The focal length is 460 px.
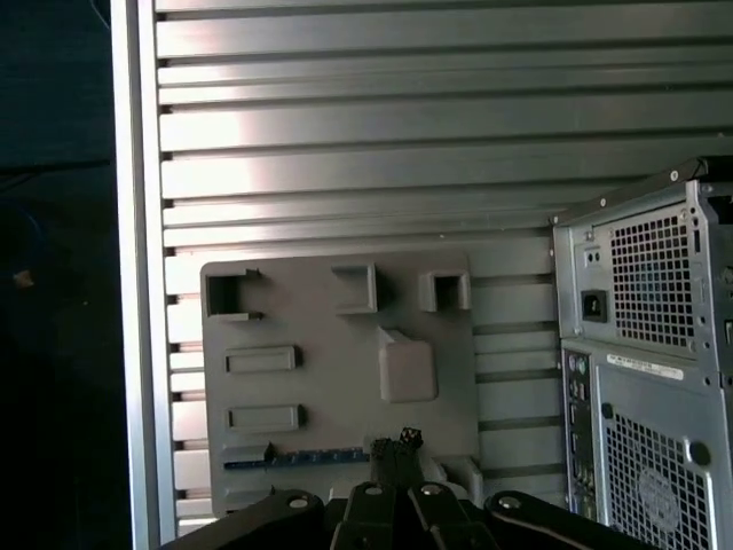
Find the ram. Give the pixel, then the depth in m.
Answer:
[304,457], 0.350 m

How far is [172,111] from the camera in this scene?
376 mm

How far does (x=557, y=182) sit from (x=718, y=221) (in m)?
0.179

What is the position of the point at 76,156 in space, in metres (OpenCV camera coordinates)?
(-0.758, -0.327, 1.178)

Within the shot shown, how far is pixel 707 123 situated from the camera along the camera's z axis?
0.384 metres

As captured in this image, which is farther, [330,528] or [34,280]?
[34,280]

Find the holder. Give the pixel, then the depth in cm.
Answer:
(333, 377), 36.3 cm

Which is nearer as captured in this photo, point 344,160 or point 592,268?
point 592,268

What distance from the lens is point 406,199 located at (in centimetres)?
37.6

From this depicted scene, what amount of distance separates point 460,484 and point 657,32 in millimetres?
411

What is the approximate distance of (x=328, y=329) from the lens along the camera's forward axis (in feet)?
1.194

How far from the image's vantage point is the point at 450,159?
1.239ft

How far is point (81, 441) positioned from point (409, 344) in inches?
48.09

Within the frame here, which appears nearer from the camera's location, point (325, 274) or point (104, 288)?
point (325, 274)

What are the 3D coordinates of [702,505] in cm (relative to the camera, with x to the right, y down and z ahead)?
(16.9, 11.3, 22.5)

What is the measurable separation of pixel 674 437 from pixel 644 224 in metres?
0.124

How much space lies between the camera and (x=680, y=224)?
24.3 centimetres

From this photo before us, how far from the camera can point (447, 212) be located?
377 mm

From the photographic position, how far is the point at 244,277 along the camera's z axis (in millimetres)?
365
